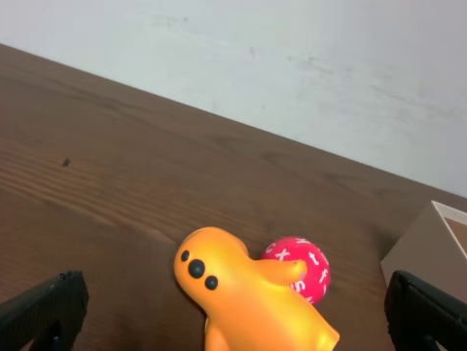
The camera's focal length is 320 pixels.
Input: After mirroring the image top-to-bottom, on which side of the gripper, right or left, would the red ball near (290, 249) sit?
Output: right
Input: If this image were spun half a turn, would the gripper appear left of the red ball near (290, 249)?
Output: no
